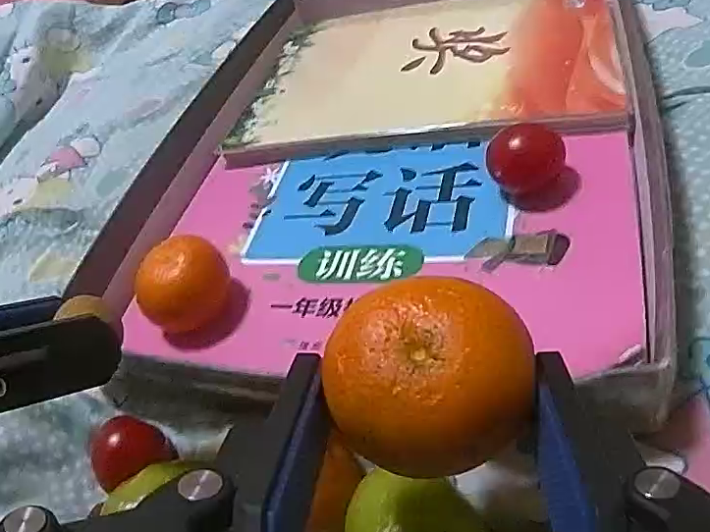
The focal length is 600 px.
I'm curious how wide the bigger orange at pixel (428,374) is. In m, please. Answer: Approximately 0.039 m
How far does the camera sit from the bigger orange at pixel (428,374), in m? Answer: Approximately 0.099 m
